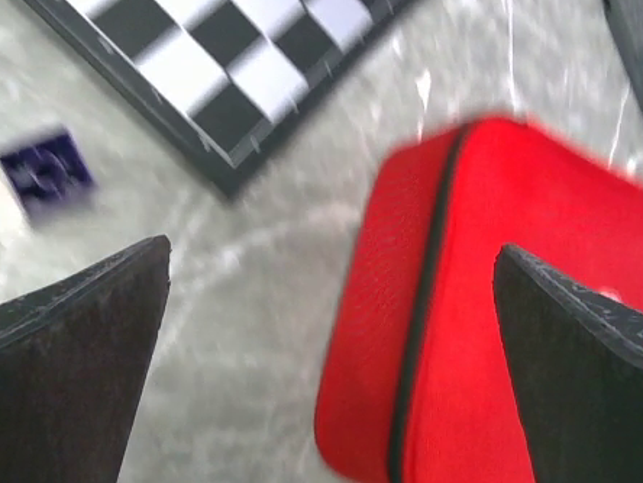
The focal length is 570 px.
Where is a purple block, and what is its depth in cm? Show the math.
Position in the image: (47, 173)
Endpoints: (32, 142), (63, 205)
Size in the image = sqrt((63 - 32)**2 + (205 - 142)**2) = 70 px
Physical size ~ 3.1 cm
Distance = focal length * physical size / size in the image = 570 * 3.1 / 70 = 25.2 cm
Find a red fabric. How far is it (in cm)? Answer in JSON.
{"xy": [523, 189], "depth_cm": 31.8}
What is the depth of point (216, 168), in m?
0.31
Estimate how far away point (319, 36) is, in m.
0.36
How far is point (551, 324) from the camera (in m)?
0.11
